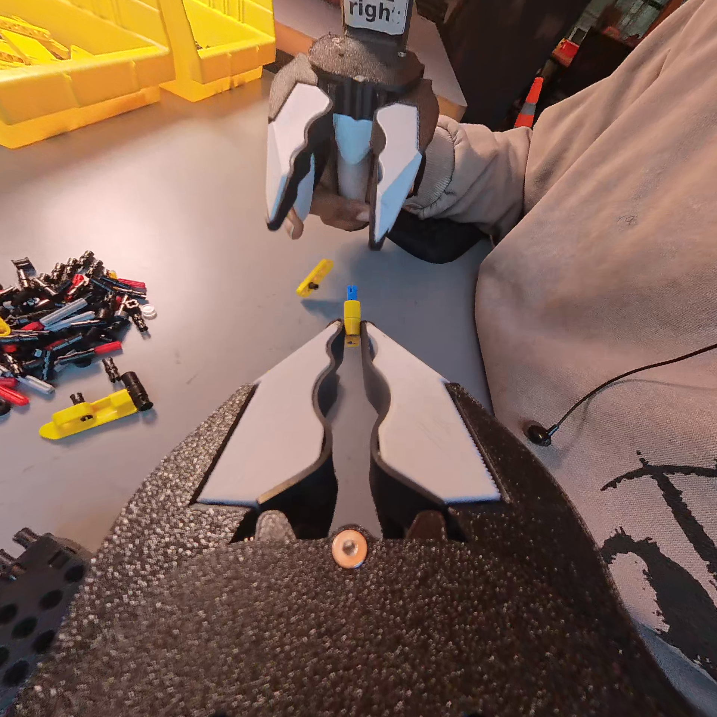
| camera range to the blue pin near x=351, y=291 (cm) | 14.9 |
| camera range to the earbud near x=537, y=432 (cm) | 19.4 |
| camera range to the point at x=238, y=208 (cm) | 29.5 |
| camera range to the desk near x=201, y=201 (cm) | 28.4 |
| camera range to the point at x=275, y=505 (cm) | 6.4 |
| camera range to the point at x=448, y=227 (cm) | 35.6 |
